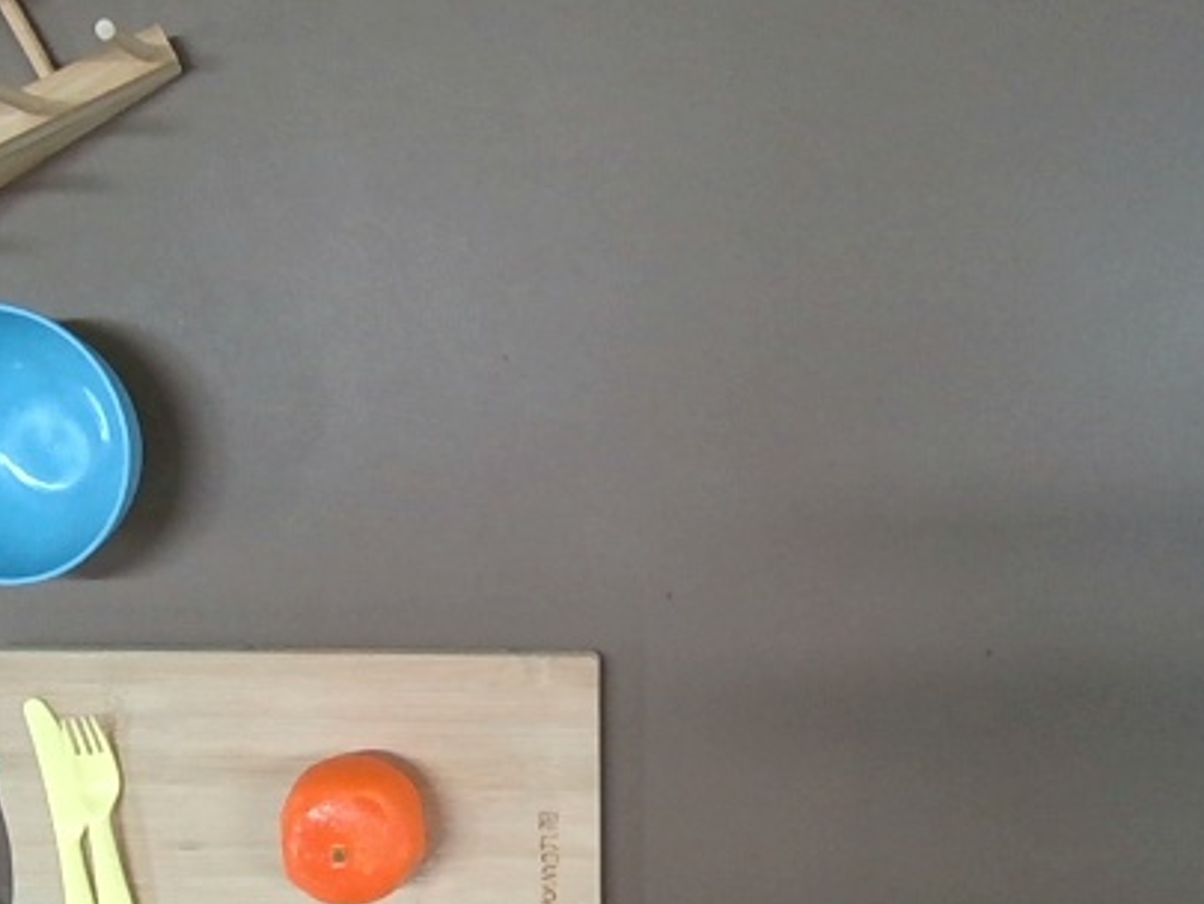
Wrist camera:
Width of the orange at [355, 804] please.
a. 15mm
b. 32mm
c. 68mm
c.
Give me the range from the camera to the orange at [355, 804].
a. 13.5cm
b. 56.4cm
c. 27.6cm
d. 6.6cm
b.
